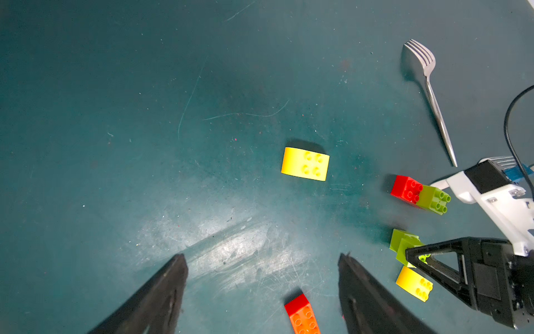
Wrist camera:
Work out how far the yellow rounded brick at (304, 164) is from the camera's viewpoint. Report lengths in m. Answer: The camera is 0.231 m from the yellow rounded brick at (304, 164).
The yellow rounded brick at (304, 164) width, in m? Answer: Approximately 0.031 m.
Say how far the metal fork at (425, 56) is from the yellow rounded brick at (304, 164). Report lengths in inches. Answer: 9.9 in or so.
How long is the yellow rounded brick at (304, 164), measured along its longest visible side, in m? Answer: Around 0.058 m long.
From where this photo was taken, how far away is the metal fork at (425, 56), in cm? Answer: Approximately 28.1 cm.
